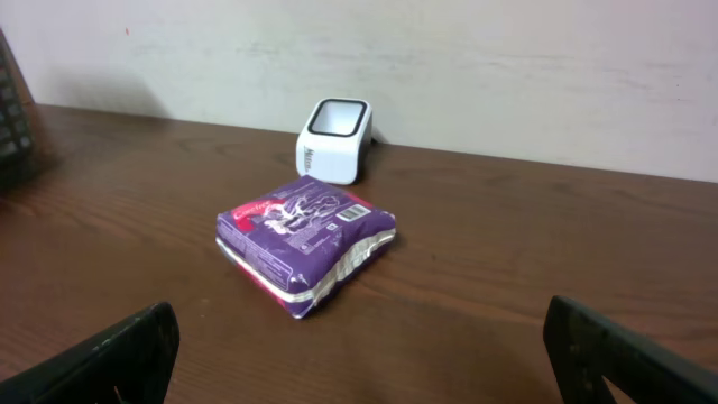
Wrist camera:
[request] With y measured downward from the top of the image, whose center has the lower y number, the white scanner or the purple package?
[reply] the white scanner
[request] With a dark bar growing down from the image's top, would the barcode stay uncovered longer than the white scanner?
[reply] yes
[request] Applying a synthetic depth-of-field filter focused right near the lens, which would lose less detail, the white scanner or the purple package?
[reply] the purple package
